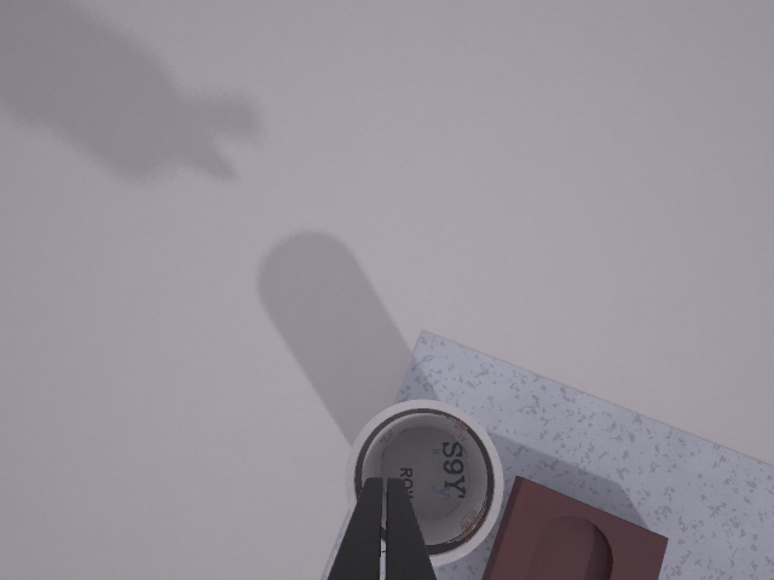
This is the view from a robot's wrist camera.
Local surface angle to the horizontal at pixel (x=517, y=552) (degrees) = 0
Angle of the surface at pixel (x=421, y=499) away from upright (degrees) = 90
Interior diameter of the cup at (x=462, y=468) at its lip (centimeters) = 4.9
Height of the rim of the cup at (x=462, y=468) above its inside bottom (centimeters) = 8.0
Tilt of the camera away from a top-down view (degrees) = 17
